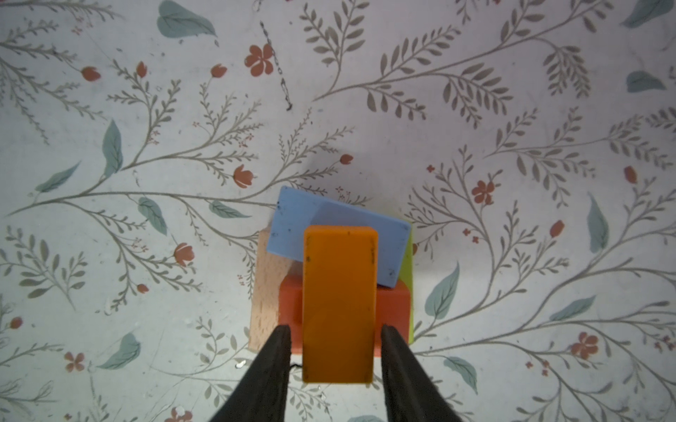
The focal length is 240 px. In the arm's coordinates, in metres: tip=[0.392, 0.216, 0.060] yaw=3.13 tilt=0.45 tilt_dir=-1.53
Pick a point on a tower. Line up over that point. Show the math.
Tower: pixel (289, 234)
Spot straight below the gripper: (333, 340)
Error right in the image: about -0.020 m
Error up in the image: about 0.039 m
Image right, in the arm's axes = (cos(yaw), sin(yaw)) = (cos(3.13), sin(3.13)) = (-1.000, 0.012)
Image up, in the arm's axes = (-sin(yaw), cos(yaw)) = (-0.012, -1.000)
Move = error right * image right + error up * image up = -0.020 * (-1.000, 0.012) + 0.039 * (-0.012, -1.000) = (0.020, -0.039) m
Goal = tip + move = (0.392, 0.216) + (0.020, -0.039) = (0.412, 0.177) m
Length of the move = sqrt(0.020^2 + (-0.039)^2) = 0.044 m
Already lined up (within 0.02 m)? 0.044 >= 0.02, so no
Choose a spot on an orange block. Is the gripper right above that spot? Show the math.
Orange block: pixel (339, 285)
Spot straight below the gripper: (333, 340)
Error right in the image: about 0.002 m
Error up in the image: about 0.022 m
Image right, in the arm's axes = (cos(yaw), sin(yaw)) = (cos(3.13), sin(3.13)) = (-1.000, 0.012)
Image up, in the arm's axes = (-sin(yaw), cos(yaw)) = (-0.012, -1.000)
Move = error right * image right + error up * image up = 0.002 * (-1.000, 0.012) + 0.022 * (-0.012, -1.000) = (-0.002, -0.022) m
Goal = tip + move = (0.392, 0.216) + (-0.002, -0.022) = (0.390, 0.194) m
Length of the move = sqrt((-0.002)^2 + (-0.022)^2) = 0.022 m
Lined up (within 0.02 m)? 0.022 >= 0.02, so no
